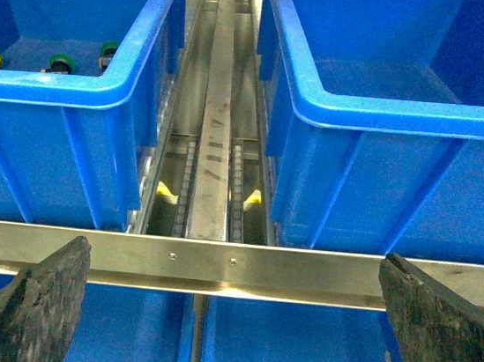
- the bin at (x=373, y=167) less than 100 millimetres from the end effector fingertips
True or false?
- false
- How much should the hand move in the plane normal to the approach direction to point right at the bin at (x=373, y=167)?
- 111 millimetres right; 46 millimetres down
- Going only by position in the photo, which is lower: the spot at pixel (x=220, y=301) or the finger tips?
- the spot at pixel (x=220, y=301)
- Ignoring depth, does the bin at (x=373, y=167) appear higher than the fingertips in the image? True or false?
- true
